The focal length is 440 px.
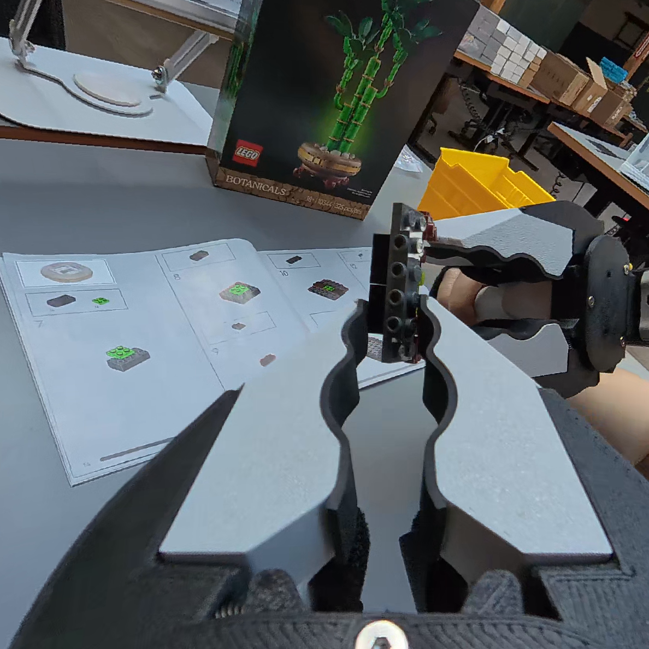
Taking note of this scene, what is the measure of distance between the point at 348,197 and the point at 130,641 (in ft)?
1.761

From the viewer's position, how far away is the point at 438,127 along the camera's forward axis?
4.310m

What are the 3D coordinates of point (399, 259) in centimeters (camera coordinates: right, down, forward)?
(2.4, -1.9, 13.0)

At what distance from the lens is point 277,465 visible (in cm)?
7.9

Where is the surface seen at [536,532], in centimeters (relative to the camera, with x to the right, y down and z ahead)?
(3.2, 3.1, 6.1)

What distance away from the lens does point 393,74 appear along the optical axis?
44.9cm

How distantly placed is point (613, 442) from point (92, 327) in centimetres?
44.3

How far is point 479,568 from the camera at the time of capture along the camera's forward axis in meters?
0.064

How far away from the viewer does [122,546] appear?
0.228 feet

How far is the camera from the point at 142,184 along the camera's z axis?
458 mm

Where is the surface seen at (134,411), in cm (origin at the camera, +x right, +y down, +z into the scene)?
(-11.3, 5.4, 29.2)

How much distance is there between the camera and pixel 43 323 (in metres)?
0.314

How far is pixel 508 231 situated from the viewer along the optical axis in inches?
6.98

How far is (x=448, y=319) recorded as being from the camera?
11.6cm
